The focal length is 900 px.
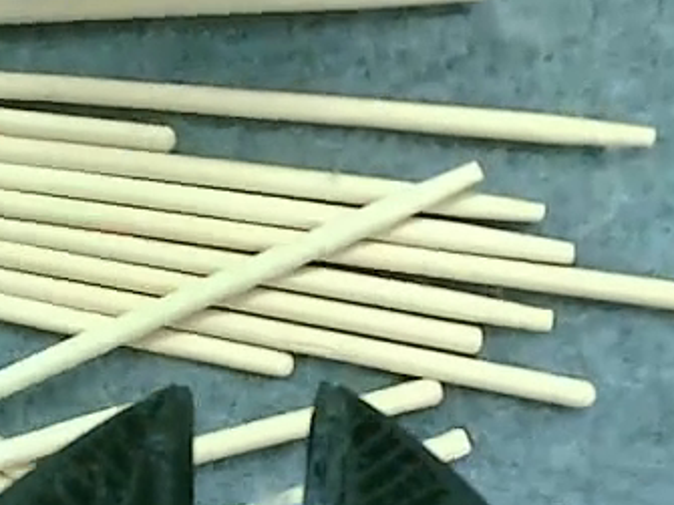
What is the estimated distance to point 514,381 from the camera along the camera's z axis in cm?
18.7

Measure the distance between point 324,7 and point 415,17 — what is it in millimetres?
18

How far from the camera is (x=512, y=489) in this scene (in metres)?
0.192

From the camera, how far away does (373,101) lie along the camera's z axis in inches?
7.18

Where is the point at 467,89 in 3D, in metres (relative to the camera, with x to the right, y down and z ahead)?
(0.026, -0.033, 0.185)

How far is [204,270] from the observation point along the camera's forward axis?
184mm

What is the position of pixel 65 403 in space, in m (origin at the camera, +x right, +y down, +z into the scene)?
(-0.059, 0.033, 0.192)

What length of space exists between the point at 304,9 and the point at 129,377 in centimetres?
8.5

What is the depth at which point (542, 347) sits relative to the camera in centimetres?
18.9

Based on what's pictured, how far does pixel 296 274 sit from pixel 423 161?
0.113ft

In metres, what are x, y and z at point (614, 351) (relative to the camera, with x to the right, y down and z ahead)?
(0.056, 0.020, 0.189)

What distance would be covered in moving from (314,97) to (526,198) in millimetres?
47

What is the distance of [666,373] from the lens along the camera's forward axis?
7.47 inches

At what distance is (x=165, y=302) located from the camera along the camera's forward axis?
0.180m

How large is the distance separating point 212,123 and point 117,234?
0.030 meters

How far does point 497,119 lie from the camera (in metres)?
0.181

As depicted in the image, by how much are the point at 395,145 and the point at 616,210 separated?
0.045 m

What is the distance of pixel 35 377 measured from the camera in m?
0.184
